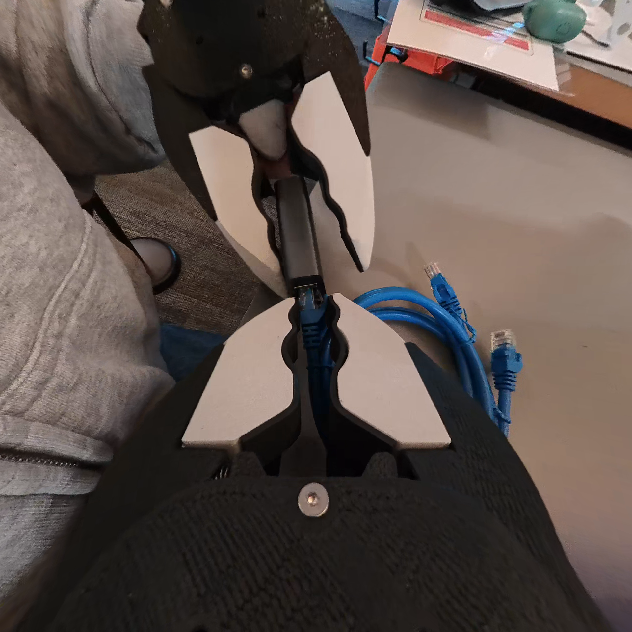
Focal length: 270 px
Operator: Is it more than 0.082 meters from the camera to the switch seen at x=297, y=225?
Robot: Yep
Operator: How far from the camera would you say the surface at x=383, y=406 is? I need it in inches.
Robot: ~2.8 inches
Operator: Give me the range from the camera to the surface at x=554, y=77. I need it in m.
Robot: ~0.274 meters
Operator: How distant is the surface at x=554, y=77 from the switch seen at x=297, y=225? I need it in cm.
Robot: ~35.2 centimeters
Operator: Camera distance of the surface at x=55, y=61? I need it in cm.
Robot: ~16.8 centimeters
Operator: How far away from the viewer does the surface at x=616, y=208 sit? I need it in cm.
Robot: ~28.2 centimeters
